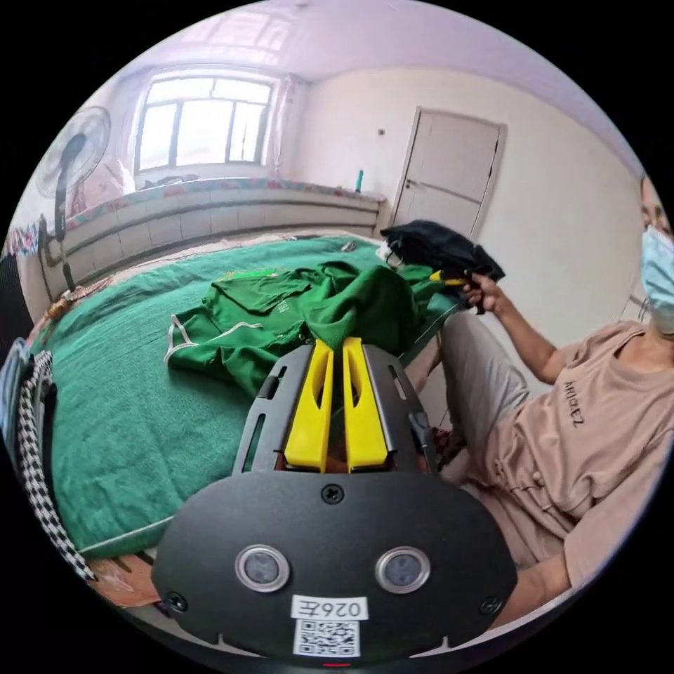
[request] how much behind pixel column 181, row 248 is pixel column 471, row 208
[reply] 71.5 centimeters
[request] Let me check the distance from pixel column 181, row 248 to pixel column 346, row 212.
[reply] 200.5 centimeters
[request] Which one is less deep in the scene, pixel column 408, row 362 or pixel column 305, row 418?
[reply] pixel column 305, row 418
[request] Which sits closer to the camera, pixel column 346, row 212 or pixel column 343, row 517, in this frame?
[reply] pixel column 343, row 517
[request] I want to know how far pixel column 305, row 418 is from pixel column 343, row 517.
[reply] 4.1 centimeters
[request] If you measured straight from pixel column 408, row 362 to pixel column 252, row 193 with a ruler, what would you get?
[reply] 185.0 centimeters
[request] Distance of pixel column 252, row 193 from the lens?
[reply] 132.7 centimeters
